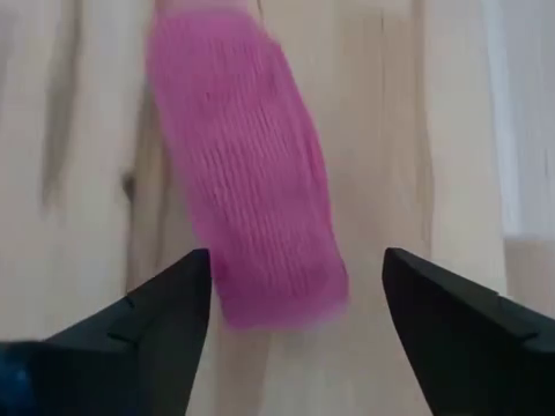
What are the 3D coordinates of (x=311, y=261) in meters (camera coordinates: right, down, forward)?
(0.009, 0.015, 0.105)

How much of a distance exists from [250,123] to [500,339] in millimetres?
77

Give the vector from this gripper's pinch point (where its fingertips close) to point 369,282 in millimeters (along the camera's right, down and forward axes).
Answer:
(33, 14, 51)

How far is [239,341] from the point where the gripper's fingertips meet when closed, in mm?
53

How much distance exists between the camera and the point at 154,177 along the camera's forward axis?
14.7 cm

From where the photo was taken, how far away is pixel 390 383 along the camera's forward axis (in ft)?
0.51

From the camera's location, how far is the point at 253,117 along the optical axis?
0.350 ft

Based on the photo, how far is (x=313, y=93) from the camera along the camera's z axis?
0.17m

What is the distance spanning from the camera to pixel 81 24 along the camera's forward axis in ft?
0.49

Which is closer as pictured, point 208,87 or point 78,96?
point 208,87

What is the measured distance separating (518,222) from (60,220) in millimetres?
203

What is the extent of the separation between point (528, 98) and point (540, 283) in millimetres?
94

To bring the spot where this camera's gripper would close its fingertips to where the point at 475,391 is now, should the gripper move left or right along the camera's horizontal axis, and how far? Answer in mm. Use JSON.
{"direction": "right", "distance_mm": 30}

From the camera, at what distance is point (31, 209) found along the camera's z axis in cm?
13.5

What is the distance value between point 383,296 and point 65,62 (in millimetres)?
162

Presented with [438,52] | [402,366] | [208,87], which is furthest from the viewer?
[438,52]

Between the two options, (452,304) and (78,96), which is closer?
(452,304)

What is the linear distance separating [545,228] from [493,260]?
0.04 m

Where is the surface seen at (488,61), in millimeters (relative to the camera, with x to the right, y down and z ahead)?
(108, -75, 195)

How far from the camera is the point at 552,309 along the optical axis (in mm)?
180

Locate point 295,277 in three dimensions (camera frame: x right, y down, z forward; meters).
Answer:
(0.005, 0.019, 0.103)

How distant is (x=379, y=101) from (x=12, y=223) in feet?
0.53

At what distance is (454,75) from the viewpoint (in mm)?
188

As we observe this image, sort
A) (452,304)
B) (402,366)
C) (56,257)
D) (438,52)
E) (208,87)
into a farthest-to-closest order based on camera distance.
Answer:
(438,52)
(402,366)
(56,257)
(208,87)
(452,304)

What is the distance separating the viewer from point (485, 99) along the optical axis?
0.625ft

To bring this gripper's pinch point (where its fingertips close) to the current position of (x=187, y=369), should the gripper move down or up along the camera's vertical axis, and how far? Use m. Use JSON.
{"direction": "down", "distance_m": 0.018}

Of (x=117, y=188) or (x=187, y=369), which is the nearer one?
(x=187, y=369)
